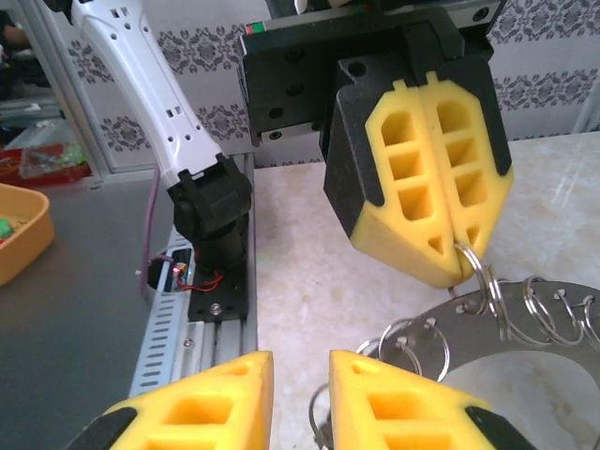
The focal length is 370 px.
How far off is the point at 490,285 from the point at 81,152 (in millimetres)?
818

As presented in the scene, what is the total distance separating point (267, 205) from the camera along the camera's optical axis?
60.7 centimetres

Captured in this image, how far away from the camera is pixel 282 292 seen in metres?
0.46

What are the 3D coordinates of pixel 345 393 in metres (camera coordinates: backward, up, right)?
(-0.069, -0.031, 0.009)

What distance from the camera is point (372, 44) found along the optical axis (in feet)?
0.39

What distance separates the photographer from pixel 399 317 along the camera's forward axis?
1.377 ft

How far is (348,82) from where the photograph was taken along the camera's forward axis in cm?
11.7

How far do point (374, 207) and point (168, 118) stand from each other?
33.4 centimetres

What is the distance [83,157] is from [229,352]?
54.9 centimetres

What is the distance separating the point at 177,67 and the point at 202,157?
1.065 ft

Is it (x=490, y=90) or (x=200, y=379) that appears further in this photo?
(x=490, y=90)

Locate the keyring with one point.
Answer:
(502, 307)

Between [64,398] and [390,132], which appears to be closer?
[390,132]

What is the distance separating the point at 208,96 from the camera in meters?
0.67

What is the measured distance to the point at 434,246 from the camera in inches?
4.57

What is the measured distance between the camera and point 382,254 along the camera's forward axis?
0.421 feet

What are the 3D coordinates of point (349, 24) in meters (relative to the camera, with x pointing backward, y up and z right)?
(-0.118, 0.066, 0.016)

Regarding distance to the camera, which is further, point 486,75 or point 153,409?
point 486,75
